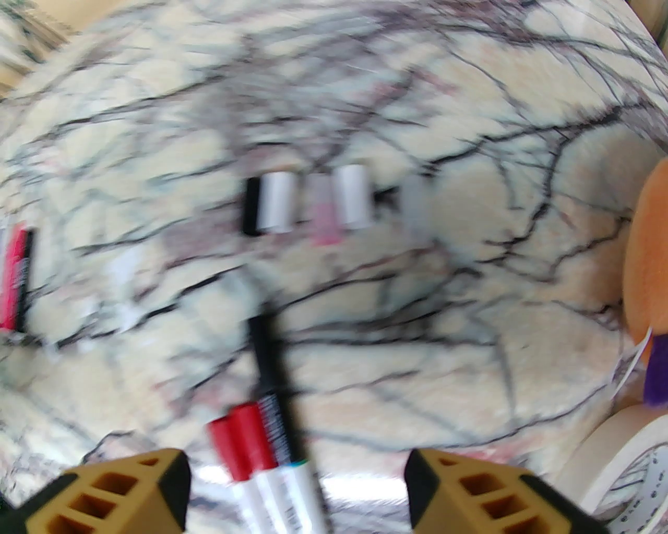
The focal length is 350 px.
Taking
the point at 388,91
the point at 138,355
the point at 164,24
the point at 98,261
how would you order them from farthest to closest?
the point at 164,24 > the point at 98,261 > the point at 138,355 > the point at 388,91

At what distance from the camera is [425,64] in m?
0.18

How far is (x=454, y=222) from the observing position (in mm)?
167

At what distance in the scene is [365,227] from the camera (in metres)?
0.18

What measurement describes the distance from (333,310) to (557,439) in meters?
0.15

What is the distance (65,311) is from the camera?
0.795 ft

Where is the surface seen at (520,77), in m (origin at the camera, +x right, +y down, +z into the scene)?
(0.140, -0.124, 0.162)

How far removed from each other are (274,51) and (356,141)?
103mm

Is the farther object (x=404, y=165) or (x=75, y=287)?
(x=75, y=287)

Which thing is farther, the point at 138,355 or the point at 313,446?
the point at 138,355

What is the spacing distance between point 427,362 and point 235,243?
123 mm

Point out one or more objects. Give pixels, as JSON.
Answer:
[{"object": "orange plush toy", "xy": [647, 251]}, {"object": "tape roll", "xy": [621, 464]}]

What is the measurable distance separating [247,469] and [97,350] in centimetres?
14.4

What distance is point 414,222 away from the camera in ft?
0.57

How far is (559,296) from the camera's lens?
14.4cm

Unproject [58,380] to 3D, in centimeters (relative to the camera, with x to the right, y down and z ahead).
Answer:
(-21.2, 9.6, 23.8)

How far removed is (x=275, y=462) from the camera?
0.16m

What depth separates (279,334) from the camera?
18.5cm
